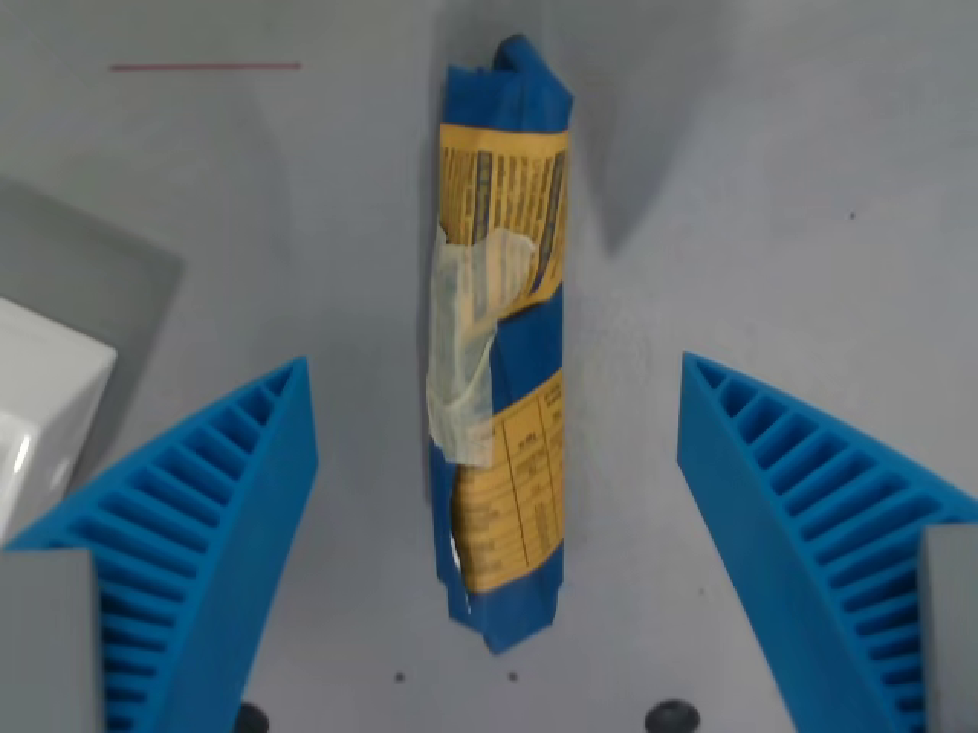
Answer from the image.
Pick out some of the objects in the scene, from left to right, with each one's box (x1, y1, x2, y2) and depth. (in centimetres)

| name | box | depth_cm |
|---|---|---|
| white box | [0, 298, 116, 542] | 22.9 |
| blue and yellow packet | [429, 37, 572, 652] | 23.6 |

